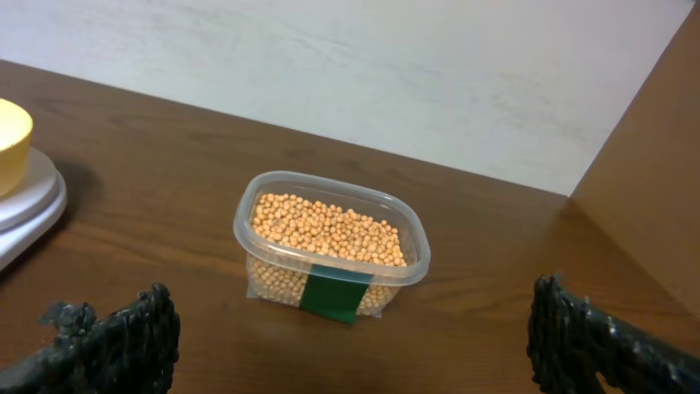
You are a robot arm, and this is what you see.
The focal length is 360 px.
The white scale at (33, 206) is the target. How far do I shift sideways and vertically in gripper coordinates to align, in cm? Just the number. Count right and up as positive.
[-23.3, -4.4]
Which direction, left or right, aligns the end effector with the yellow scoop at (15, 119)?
left
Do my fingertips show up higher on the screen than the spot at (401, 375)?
yes
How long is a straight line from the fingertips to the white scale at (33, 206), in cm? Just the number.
28.6
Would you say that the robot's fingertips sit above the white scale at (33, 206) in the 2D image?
no
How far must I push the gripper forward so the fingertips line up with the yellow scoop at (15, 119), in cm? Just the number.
20.2
